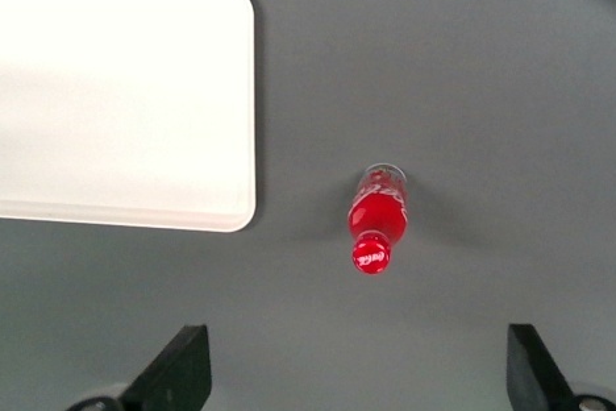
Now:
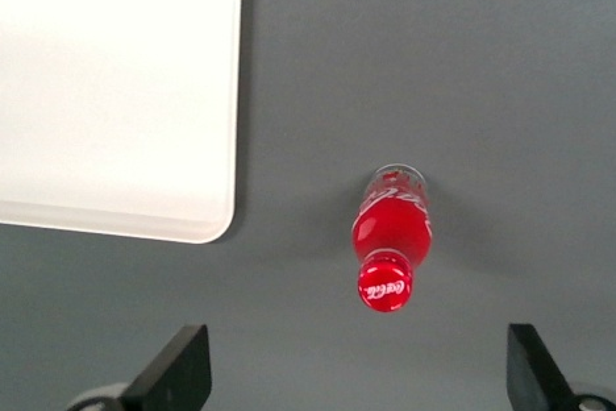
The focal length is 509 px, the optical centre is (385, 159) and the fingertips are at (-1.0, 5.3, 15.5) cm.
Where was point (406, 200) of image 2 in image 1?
[386, 194]
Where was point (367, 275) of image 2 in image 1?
[359, 249]
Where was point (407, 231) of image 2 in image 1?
[387, 217]
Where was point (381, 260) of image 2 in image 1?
[367, 239]
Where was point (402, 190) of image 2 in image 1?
[384, 186]
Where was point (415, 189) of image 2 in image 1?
[395, 184]
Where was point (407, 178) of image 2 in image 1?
[389, 175]
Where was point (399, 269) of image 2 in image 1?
[380, 244]
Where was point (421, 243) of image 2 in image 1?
[399, 225]
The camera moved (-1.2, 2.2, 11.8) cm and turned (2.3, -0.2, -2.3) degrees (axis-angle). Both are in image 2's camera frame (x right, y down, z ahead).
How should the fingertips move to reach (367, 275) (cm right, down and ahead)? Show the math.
Same point in image 1: (359, 249)
Lens distortion: small, but the parallax is too slight for a reliable depth
Depth: about 26.0 cm
Right of the camera = (x - centre x) * depth / focal length = (367 - 385) * 26.0 / 509 = -0.9 cm
Down from the camera = (y - centre y) * depth / focal length = (275 - 159) * 26.0 / 509 = 5.9 cm
From the fingertips = (right, down, depth) - fingertips = (-0.9, 5.9, 26.0) - (-1.0, 5.3, 15.5) = (0.1, 0.6, 10.5) cm
Between the fingers? no
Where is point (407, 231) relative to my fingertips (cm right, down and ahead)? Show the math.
Same point in image 1: (387, 217)
Lens distortion: small
Without the rotation = (387, 217) rotated by (-2.3, 0.2, 2.3) degrees = (386, 238)
Shift in x = 386 - 407 = -21 px
Pixels from centre = 386 - 385 = 1 px
Depth = (focal length * move right - pixels from centre * move ahead) / shift = (509 * (-1.2) - 1 * 11.8) / (-21) = (-610.8 - 11.8) / (-21) = -622.6 / (-21) = 29.6 cm
Right of the camera = (x - centre x) * depth / focal length = (407 - 385) * 29.6 / 509 = 1.3 cm
Down from the camera = (y - centre y) * depth / focal length = (231 - 159) * 29.6 / 509 = 4.2 cm
From the fingertips = (right, down, depth) - fingertips = (1.3, 4.2, 29.6) - (-1.0, 5.3, 15.5) = (2.3, -1.1, 14.1) cm
Between the fingers? no
